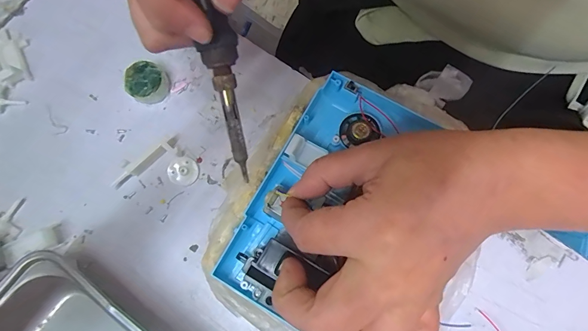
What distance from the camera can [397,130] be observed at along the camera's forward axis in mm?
241

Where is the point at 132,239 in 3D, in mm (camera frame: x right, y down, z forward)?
(-125, 57, 262)

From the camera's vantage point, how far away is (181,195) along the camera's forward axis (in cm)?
27.1

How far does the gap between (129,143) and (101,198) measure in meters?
0.049

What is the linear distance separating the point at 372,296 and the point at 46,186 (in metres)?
0.265

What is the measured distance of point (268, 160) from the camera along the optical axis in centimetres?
23.4

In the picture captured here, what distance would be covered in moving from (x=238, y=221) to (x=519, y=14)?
0.216 metres

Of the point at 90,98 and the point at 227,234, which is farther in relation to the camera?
the point at 90,98

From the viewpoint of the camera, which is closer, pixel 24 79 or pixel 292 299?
pixel 292 299

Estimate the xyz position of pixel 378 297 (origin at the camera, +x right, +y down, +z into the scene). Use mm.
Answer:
(37, 59, 151)

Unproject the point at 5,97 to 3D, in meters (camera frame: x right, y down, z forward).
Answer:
(-0.246, -0.058, 0.290)

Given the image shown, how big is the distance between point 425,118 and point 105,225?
25.5 centimetres

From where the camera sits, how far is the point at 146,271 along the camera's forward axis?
0.255m

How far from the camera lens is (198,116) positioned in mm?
287

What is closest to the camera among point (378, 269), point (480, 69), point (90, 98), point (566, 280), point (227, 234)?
point (378, 269)

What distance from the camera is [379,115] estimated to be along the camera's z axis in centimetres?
24.3

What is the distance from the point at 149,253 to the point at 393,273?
0.191 metres

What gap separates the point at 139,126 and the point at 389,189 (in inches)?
8.69

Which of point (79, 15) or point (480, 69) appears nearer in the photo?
point (79, 15)

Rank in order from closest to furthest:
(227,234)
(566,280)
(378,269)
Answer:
(378,269)
(227,234)
(566,280)

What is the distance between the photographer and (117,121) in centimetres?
28.5

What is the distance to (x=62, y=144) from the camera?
282 millimetres

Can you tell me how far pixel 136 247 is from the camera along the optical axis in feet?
0.854
